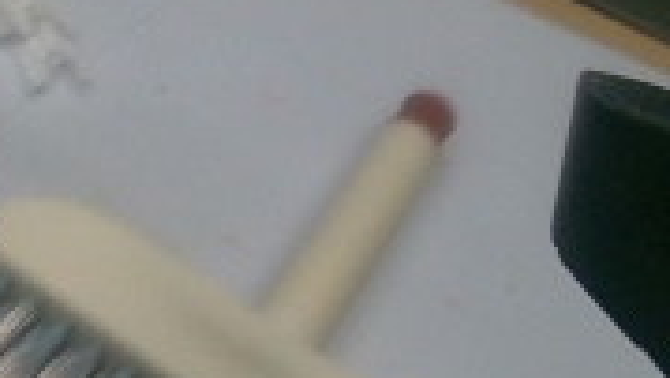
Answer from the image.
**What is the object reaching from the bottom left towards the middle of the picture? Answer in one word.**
Brush

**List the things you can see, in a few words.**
brush, pale surface, dark gripper part, blurry white item

**When you look at this photo, can you tell me which of the two, the brush at pixel (237, 368) or pixel (155, 65), is positioned farther away from the camera that took it? Reply in plain English.**
Pixel (155, 65), by depth.

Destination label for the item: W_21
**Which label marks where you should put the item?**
The item should go to the place labelled W_21.

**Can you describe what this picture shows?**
A cream brush with a red-tipped handle lies on a pale surface, with a dark gripper part at the right and something white in the top left corner.

**Depth to pixel (200, 305), please. Reply in plain English.**
0.201 m.

**How far does pixel (312, 278) lie from the point of view of this shot? Reply in plain English.**
Around 0.242 m.

